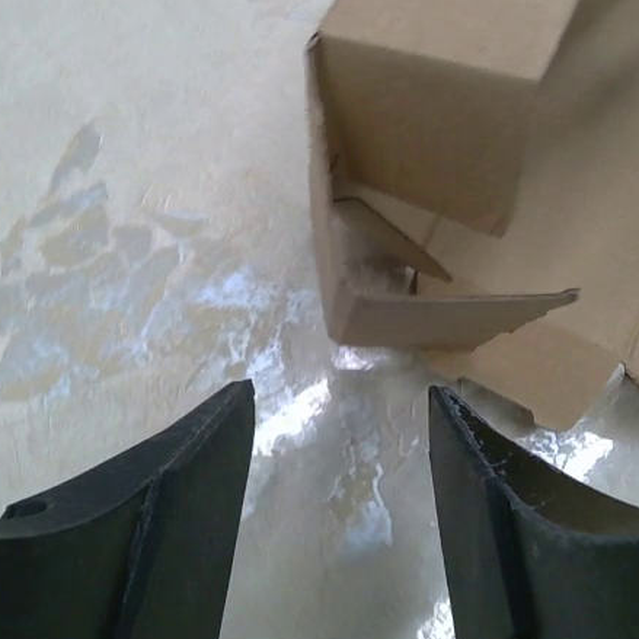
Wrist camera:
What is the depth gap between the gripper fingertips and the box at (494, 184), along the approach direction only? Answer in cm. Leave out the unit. 2.4
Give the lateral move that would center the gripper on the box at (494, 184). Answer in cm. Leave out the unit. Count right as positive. +3.6
